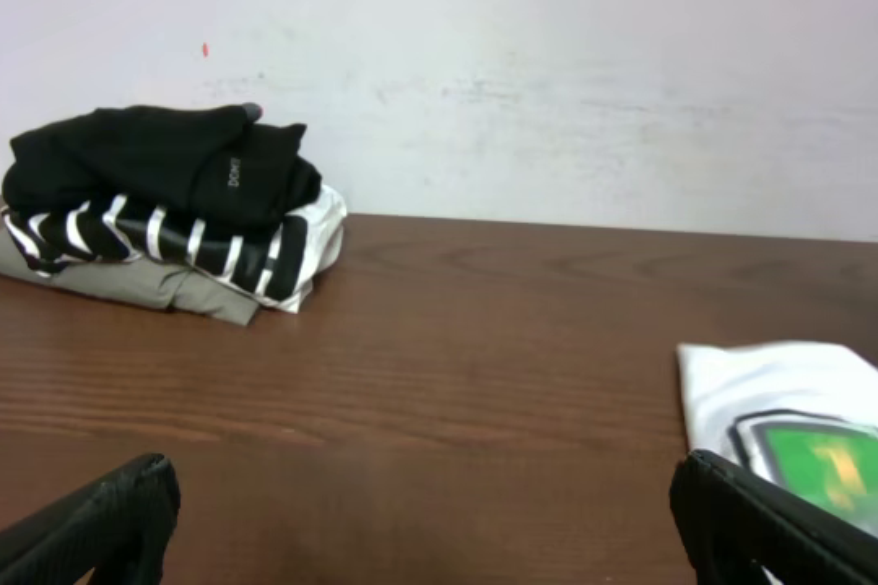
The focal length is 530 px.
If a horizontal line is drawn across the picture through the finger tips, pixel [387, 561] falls below it.
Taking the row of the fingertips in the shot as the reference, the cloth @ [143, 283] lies above it.
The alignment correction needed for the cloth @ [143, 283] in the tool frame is 21.5 cm to the left and 9.6 cm down.
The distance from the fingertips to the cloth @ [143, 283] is 37.3 cm.
